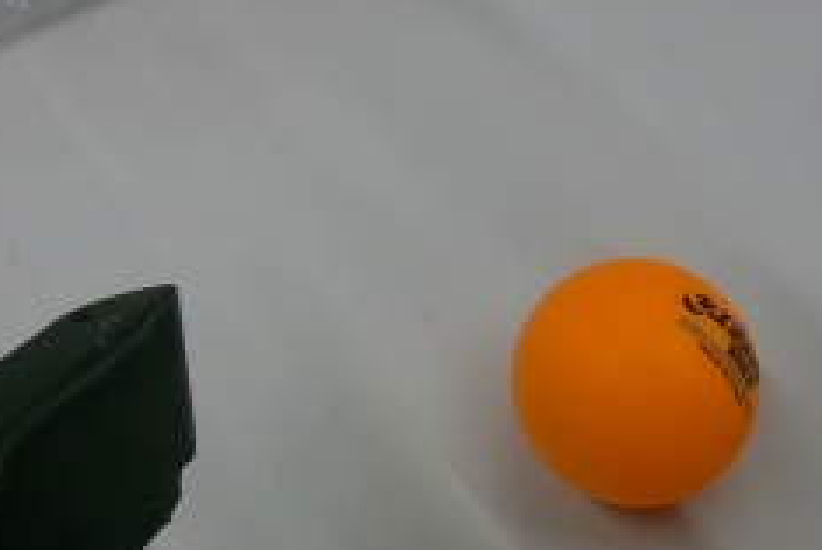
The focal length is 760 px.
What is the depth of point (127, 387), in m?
0.07
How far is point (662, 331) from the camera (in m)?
0.11
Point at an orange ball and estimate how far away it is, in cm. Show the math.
Location: (634, 355)
Opposite edges: (634, 260), (634, 506)
Size in pixels = 506 - 260 = 246 px
Actual size: about 3.7 cm
Distance = focal length * actual size / size in pixels = 760 * 3.7 / 246 = 11.4 cm
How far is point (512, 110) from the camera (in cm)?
18.4
